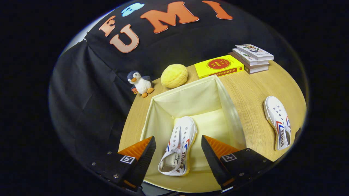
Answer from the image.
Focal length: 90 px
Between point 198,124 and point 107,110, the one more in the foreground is point 198,124.
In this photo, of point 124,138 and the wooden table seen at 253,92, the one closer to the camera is the wooden table seen at 253,92.
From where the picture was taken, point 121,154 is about 6.8cm away.
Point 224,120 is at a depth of 25.2cm.
